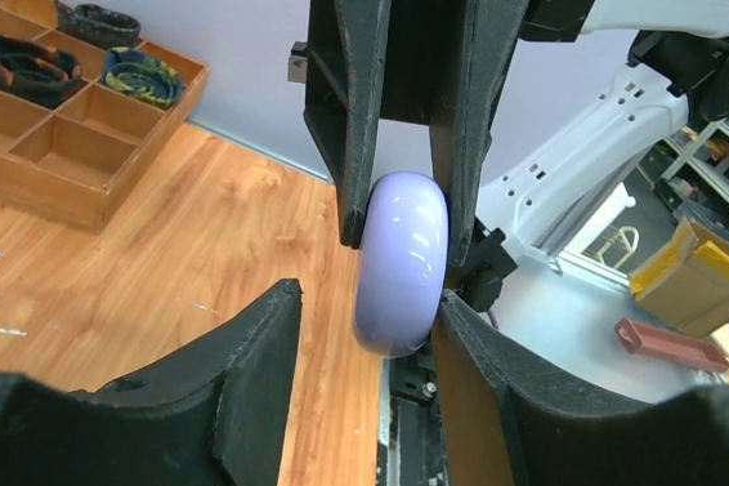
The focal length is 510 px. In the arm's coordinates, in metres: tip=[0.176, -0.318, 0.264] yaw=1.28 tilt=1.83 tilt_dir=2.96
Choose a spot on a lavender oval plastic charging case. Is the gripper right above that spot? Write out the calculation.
Lavender oval plastic charging case: at (403, 252)
Where the gripper would land: (362, 294)
Error right in the picture: about -0.004 m
Error up in the picture: about -0.024 m (measured parallel to the ground, though from here the point appears above the landing spot)
Picture right, in the arm's axes = (cos(yaw), sin(yaw)) = (cos(1.28), sin(1.28)) = (0.287, 0.958)
Picture up, in the arm's axes = (-sin(yaw), cos(yaw)) = (-0.958, 0.287)
Move = error right * picture right + error up * picture up = -0.004 * (0.287, 0.958) + (-0.024) * (-0.958, 0.287) = (0.022, -0.011) m
New position = tip + move = (0.176, -0.318) + (0.022, -0.011) = (0.198, -0.329) m
Distance to move = sqrt(0.022^2 + (-0.011)^2) = 0.025 m
Lined up (within 0.02 m)? 0.025 >= 0.02, so no
